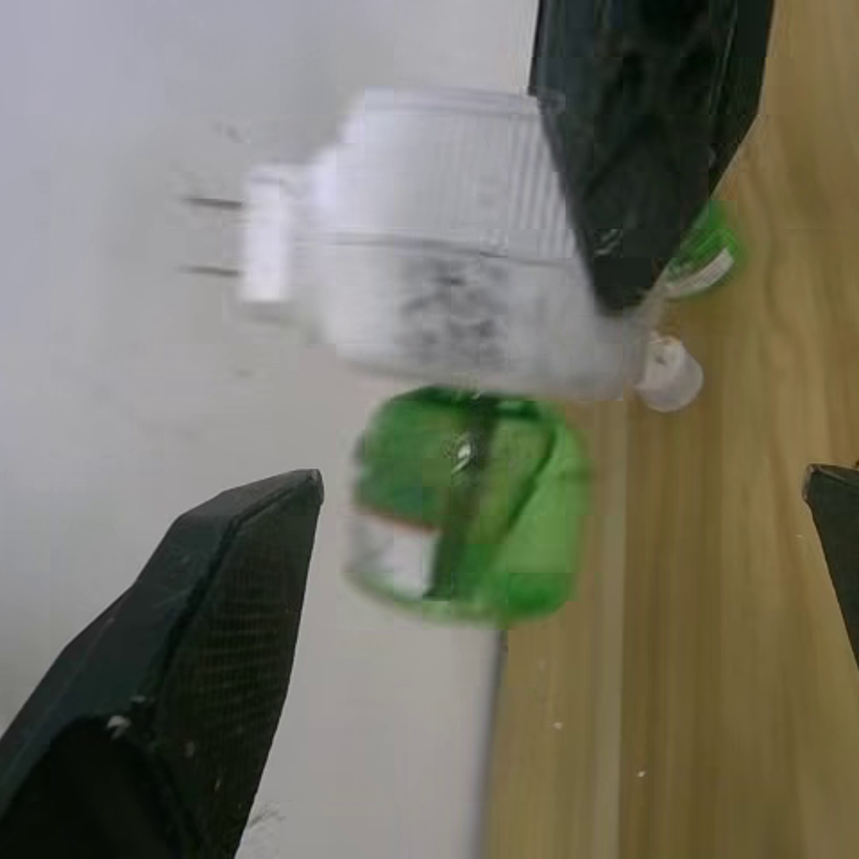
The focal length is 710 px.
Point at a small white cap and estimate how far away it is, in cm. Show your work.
Position in the image: (670, 385)
Opposite edges: (661, 410), (683, 344)
Apparent size = √((683 - 661)² + (410 - 344)²) = 70 px
Actual size ≈ 2.8 cm
Depth = focal length · actual size / apparent size = 710 · 2.8 / 70 = 28.4 cm
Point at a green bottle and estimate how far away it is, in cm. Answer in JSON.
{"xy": [469, 491], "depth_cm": 11.5}
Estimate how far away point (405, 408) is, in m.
0.115
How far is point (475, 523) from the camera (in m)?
0.116
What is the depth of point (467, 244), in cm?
9.7
